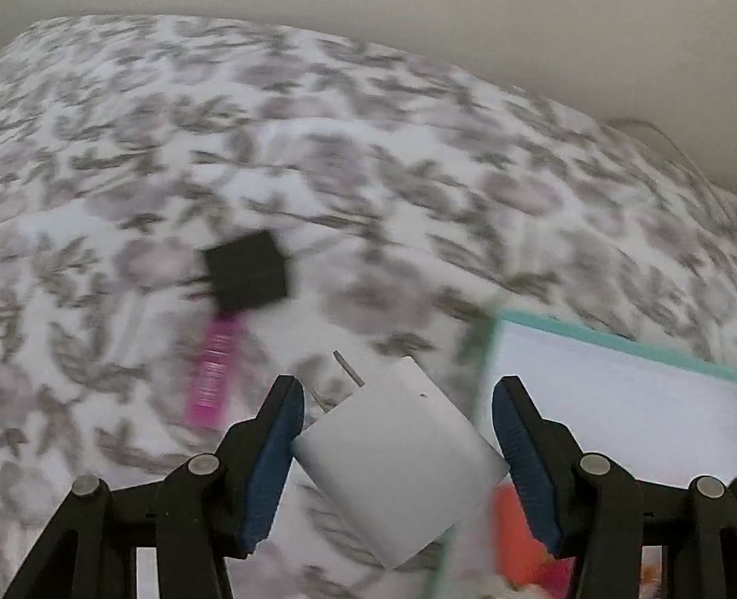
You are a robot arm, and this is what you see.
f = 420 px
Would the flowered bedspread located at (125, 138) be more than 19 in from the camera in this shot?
no

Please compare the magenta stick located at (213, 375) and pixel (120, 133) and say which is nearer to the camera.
The magenta stick located at (213, 375) is closer to the camera.

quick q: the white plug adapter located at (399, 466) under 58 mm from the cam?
no

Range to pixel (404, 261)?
Maybe 26.5 cm.

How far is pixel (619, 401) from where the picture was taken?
23.8 cm or so.

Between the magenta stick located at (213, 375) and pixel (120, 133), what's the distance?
It comes to 25.9 cm.

